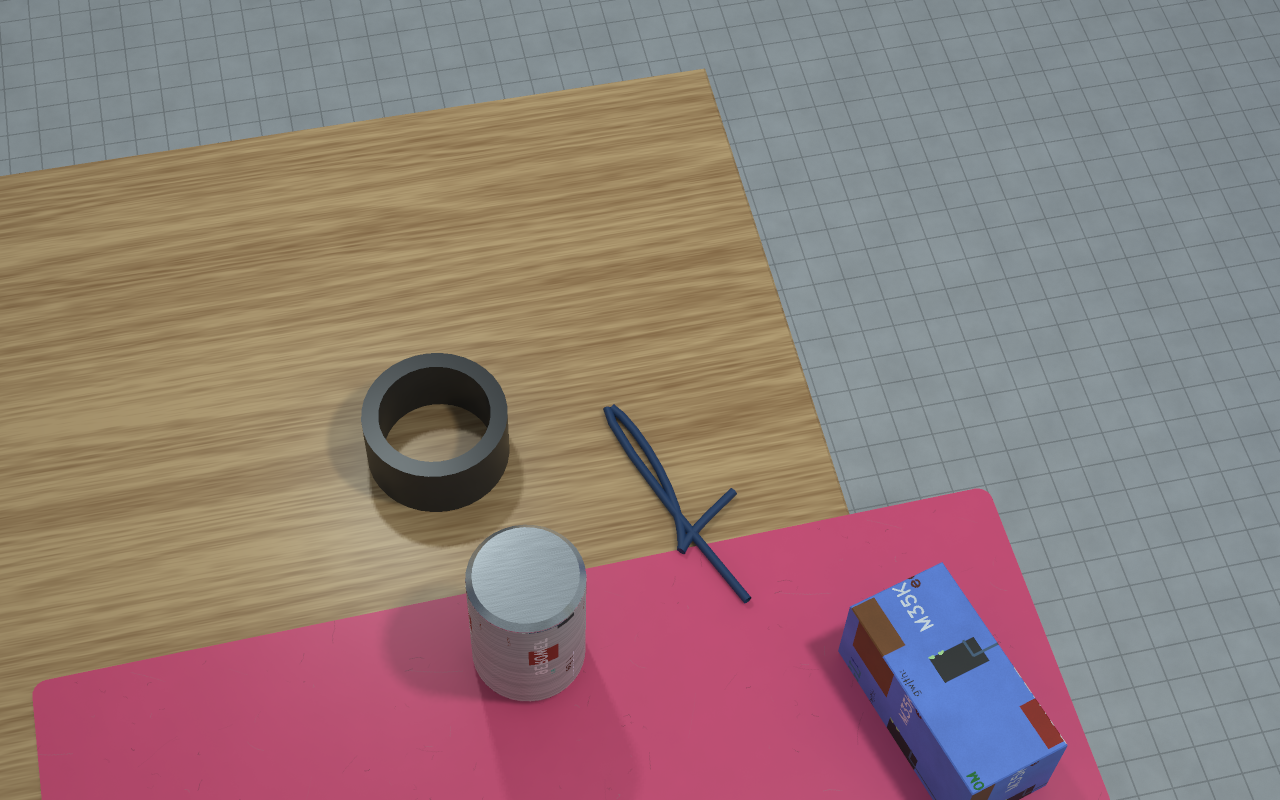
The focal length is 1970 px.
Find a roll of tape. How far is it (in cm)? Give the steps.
Pixel: (427, 389)
Edge pixels: (435, 353), (435, 511)
Size in pixels = 511 - 353 = 158 px
Real size ≈ 10.9 cm
Depth = focal length * real size / size in pixels = 1970 * 10.9 / 158 = 135.9 cm
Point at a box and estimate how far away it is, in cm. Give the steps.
Pixel: (949, 692)
Edge pixels: (891, 733), (1006, 657)
Size in pixels = sqrt((1006 - 891)^2 + (733 - 657)^2) = 138 px
Real size ≈ 9.0 cm
Depth = focal length * real size / size in pixels = 1970 * 9.0 / 138 = 128.5 cm
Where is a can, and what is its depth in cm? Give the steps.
Pixel: (527, 612)
Edge pixels: (468, 613), (585, 613)
Size in pixels = 585 - 468 = 117 px
Real size ≈ 7.1 cm
Depth = focal length * real size / size in pixels = 1970 * 7.1 / 117 = 119.5 cm
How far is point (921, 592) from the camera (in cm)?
125.3
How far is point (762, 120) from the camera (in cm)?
249.9
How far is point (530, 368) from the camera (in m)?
1.416
